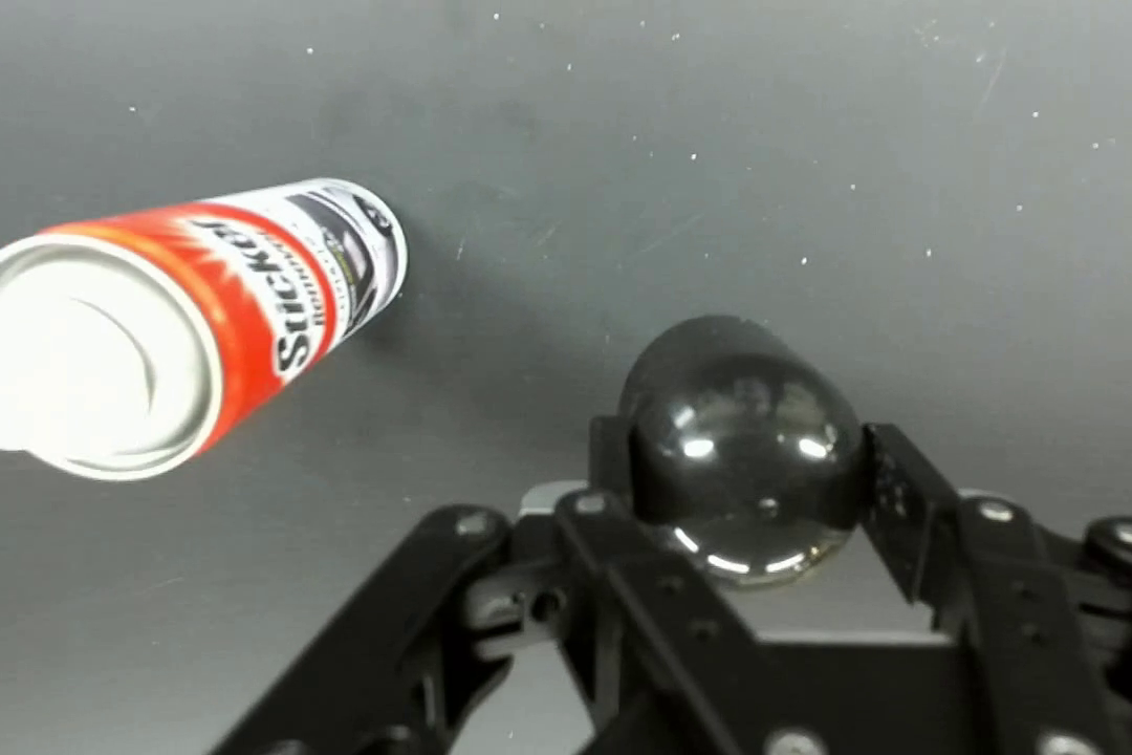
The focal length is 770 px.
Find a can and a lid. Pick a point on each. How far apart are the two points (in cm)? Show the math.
Can: pixel (238, 294), depth ≈ 16.5 cm
Lid: pixel (740, 419), depth ≈ 15.1 cm
Gap across the image ≈ 10.9 cm
Depth gap = 16.5 - 15.1 = 1.4 cm
Straight-line distance = √(gap across the image² + depth gap²) = √(10.9² + 1.4²) = 11.0 cm
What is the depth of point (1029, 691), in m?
0.08
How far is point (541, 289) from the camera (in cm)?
29.3
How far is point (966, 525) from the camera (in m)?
0.12
